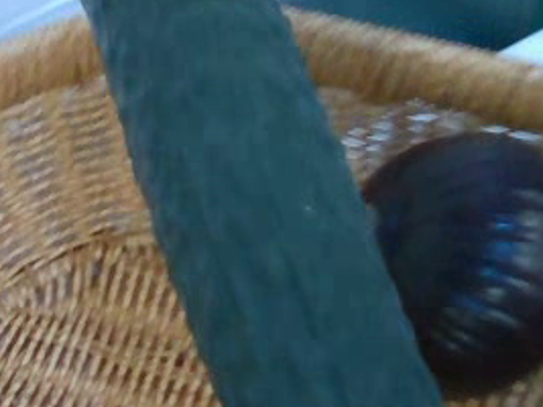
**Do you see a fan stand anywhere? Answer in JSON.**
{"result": false}

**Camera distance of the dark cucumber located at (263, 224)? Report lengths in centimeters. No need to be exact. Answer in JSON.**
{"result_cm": 17}

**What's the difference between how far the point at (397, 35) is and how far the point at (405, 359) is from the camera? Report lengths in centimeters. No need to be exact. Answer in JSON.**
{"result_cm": 24}

